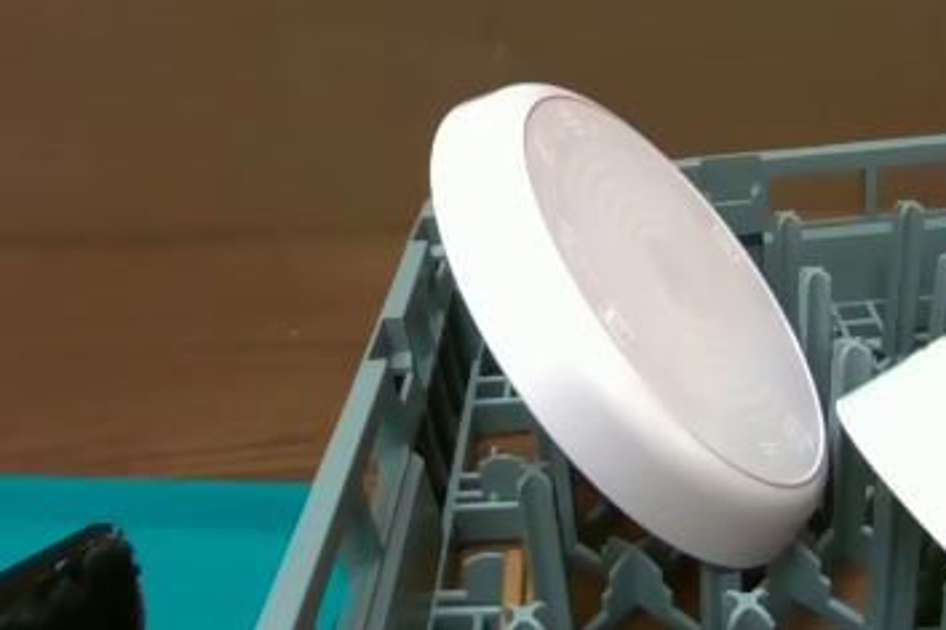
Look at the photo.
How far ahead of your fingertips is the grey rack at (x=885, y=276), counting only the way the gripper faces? ~12.8 in
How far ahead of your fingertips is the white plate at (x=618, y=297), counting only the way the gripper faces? ~5.7 in
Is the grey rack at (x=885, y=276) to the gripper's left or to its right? right
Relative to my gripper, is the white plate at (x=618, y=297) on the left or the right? right
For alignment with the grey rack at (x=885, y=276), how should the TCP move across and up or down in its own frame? right 6.6 in and down 4.7 in
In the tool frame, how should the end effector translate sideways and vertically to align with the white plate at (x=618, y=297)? right 0.7 in and down 1.5 in
